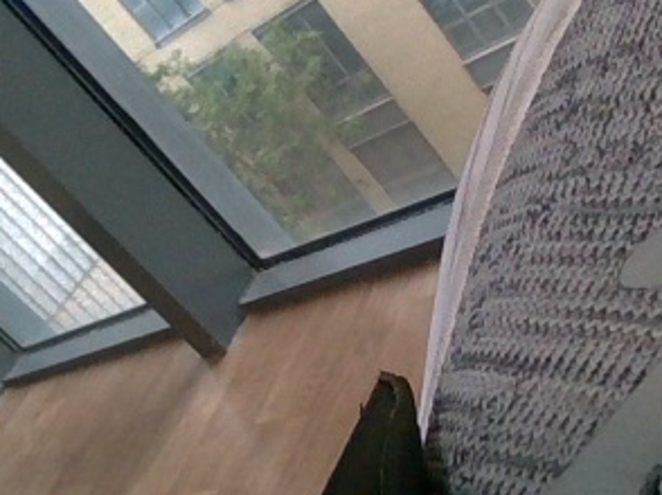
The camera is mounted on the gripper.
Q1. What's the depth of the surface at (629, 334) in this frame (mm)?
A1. 75 millimetres

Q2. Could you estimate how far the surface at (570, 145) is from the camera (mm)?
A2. 93 millimetres

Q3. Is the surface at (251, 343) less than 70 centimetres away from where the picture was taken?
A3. No

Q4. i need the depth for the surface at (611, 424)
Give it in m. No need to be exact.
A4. 0.07 metres

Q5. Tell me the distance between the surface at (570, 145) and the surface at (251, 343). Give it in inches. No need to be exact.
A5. 54 inches

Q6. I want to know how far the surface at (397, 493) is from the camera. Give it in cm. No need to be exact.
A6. 8 centimetres

